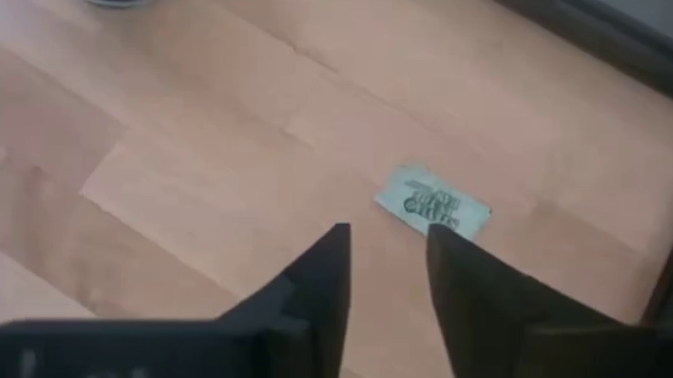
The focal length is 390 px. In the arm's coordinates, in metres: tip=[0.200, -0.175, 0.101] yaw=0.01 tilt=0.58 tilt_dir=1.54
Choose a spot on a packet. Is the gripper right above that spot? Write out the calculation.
Packet: pixel (432, 207)
Going straight down, the gripper lands at: (363, 252)
Error right in the picture ≈ 0.040 m
Error up in the picture ≈ 0.026 m
Picture right, in the arm's axes = (cos(yaw), sin(yaw)) = (cos(0.01), sin(0.01)) = (1.000, 0.010)
Picture up, in the arm's axes = (-sin(yaw), cos(yaw)) = (-0.010, 1.000)
Move = error right × picture right + error up × picture up = 0.040 × (1.000, 0.010) + 0.026 × (-0.010, 1.000) = (0.040, 0.026) m
New position = tip + move = (0.200, -0.175) + (0.040, 0.026) = (0.240, -0.149) m
Distance to move = √(0.040² + 0.026²) = 0.048 m
Lined up (within 0.02 m)? 0.048 ≥ 0.02, so no
